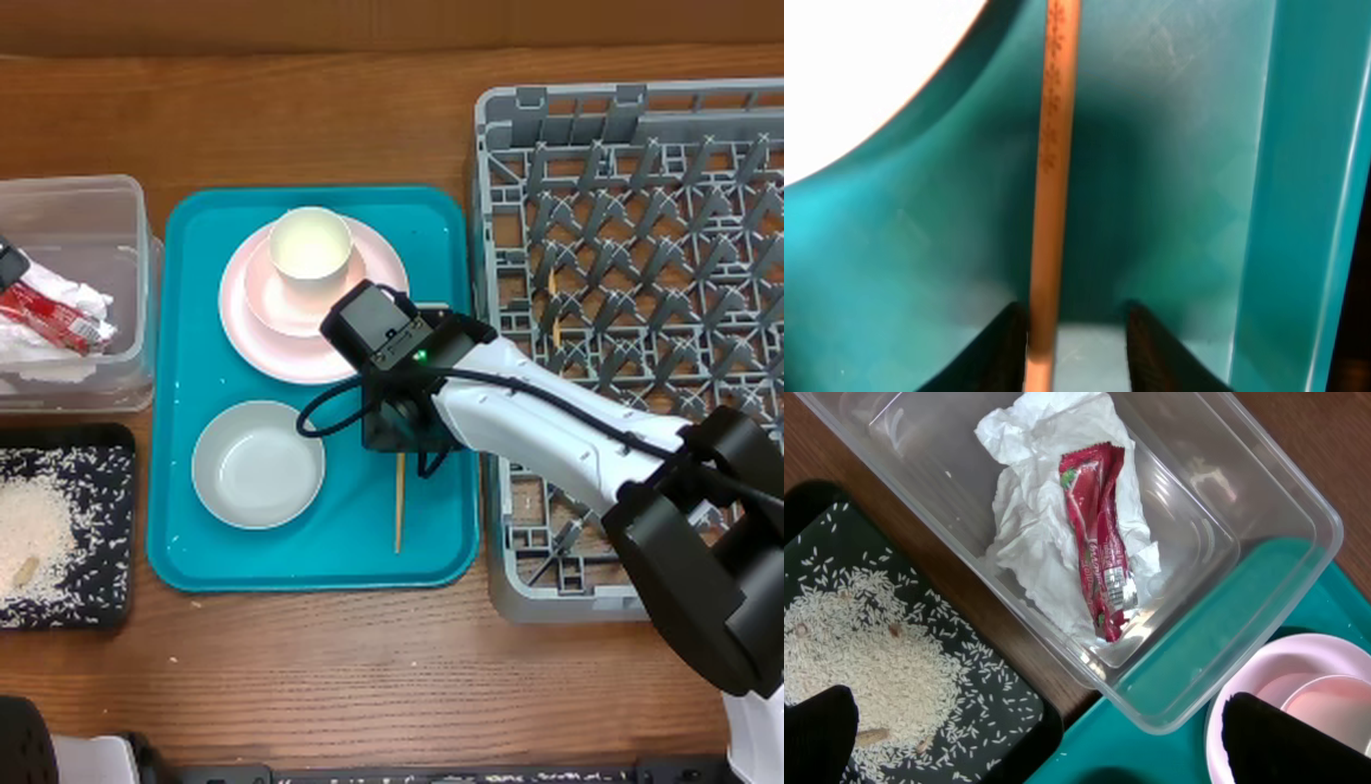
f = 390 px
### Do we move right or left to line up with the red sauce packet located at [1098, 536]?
right

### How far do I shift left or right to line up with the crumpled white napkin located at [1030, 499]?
left by 0.8 centimeters

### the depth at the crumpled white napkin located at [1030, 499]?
27.8 centimeters

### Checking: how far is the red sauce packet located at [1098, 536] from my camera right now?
27.0 centimeters

